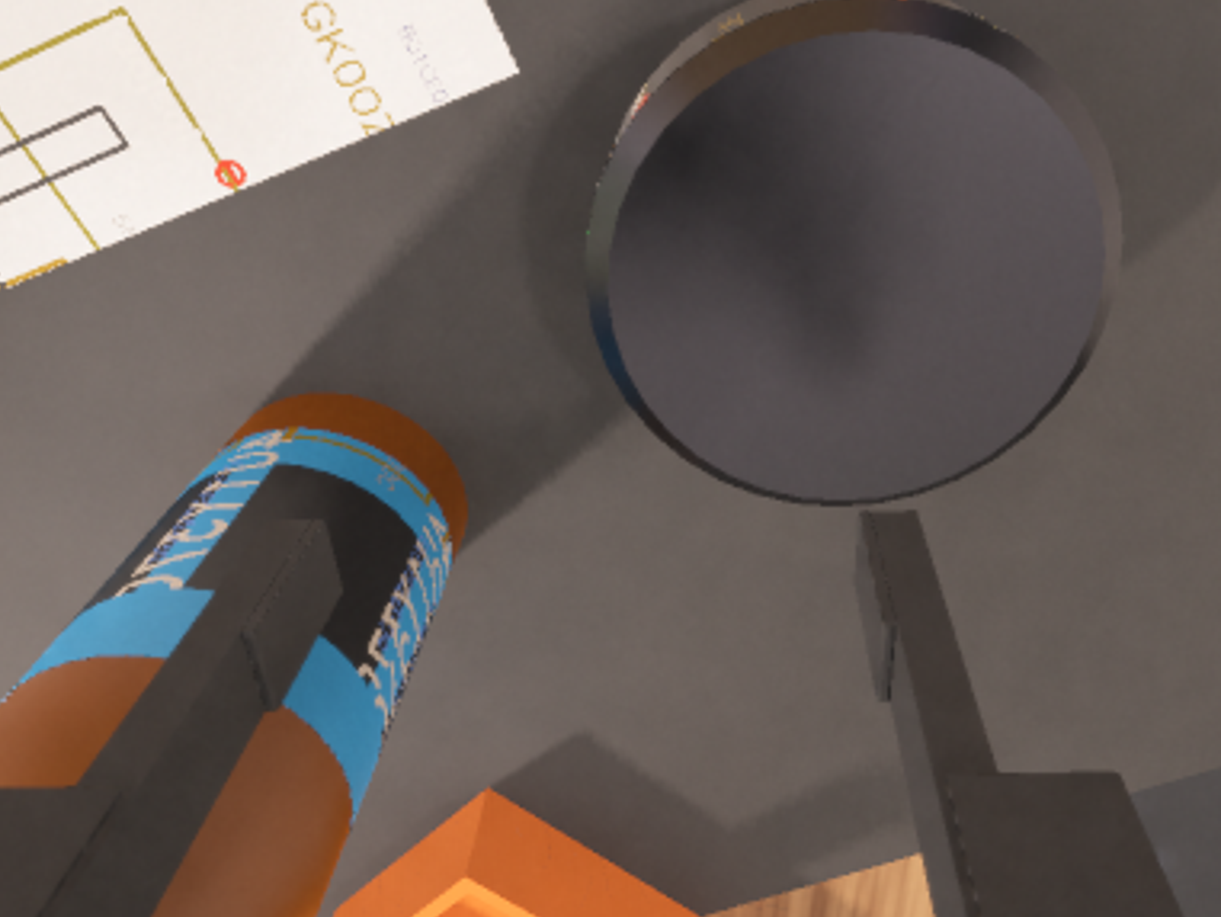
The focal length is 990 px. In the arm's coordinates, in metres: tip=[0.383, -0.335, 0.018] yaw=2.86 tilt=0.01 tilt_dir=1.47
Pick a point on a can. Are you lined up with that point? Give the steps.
Can: at (850, 245)
Going straight down, the gripper lands at: (633, 343)
Offset right in the picture ≈ 0.038 m
Offset up in the picture ≈ 0.031 m
Picture right, in the arm's axes = (cos(yaw), sin(yaw)) = (cos(2.86), sin(2.86)) = (-0.961, 0.278)
Picture up, in the arm's axes = (-sin(yaw), cos(yaw)) = (-0.278, -0.961)
Move = offset right × picture right + offset up × picture up = 0.038 × (-0.961, 0.278) + 0.031 × (-0.278, -0.961) = (-0.045, -0.019) m
Goal = tip + move = (0.383, -0.335) + (-0.045, -0.019) = (0.338, -0.354) m
Length of the move = √((-0.045)² + (-0.019)²) = 0.049 m
Lined up (within 0.02 m)? 0.049 ≥ 0.02, so no
